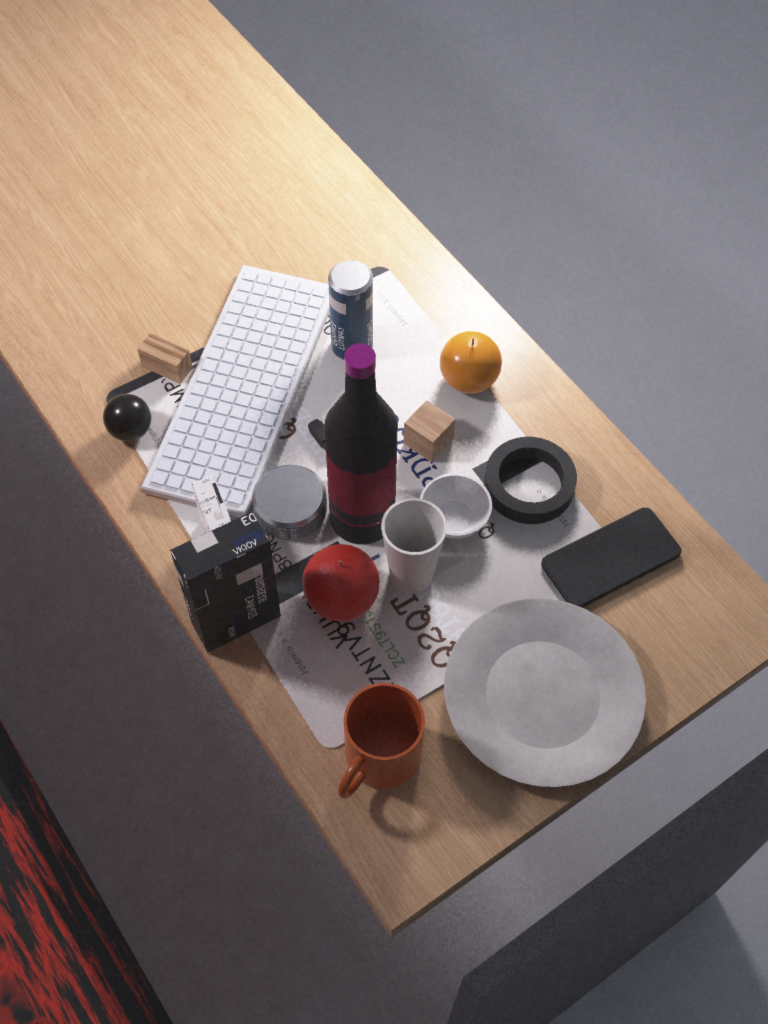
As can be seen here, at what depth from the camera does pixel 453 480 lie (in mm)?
1420

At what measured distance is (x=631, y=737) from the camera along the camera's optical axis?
4.166 feet

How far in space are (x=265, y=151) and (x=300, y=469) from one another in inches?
22.16

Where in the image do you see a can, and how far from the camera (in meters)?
(350, 306), 1.442 meters

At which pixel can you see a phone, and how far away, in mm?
(611, 557), 1388 mm

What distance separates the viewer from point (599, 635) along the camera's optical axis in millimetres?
1332

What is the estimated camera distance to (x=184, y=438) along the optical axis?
1.458 m

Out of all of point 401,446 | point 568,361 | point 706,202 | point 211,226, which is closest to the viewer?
point 401,446

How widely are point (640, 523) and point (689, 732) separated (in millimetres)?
865

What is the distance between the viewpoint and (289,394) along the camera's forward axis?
149.4cm

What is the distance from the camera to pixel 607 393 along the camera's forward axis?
2.527 meters

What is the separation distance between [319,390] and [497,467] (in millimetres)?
249

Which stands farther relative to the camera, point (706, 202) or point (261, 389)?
point (706, 202)

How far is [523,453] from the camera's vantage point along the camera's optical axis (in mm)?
1455

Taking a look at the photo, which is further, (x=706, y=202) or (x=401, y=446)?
(x=706, y=202)

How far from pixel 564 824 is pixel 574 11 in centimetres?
211.7

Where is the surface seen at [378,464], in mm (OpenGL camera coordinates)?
(-6, 49, -1266)

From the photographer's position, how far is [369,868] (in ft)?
3.999

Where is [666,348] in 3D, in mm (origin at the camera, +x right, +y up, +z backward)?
(598, 346, -2588)
